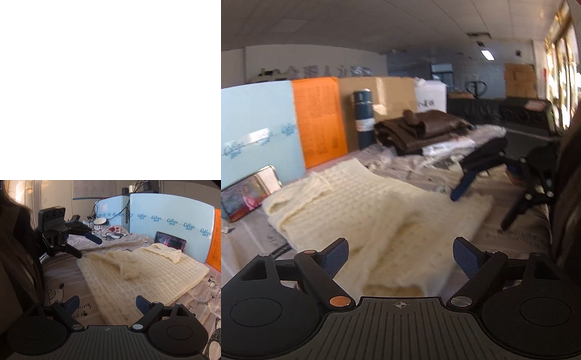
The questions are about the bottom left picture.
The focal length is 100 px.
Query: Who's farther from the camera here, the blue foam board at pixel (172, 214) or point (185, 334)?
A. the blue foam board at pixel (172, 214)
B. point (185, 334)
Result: A
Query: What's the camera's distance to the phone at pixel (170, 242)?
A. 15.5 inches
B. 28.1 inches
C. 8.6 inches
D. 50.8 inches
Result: A
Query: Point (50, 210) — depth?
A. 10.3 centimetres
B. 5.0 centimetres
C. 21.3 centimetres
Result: C
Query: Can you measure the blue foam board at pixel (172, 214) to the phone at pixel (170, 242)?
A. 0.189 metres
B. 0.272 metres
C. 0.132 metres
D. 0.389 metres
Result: C
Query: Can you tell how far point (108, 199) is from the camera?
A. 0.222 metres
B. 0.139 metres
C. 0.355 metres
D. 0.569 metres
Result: D
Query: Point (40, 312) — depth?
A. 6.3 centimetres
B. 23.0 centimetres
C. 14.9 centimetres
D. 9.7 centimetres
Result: A
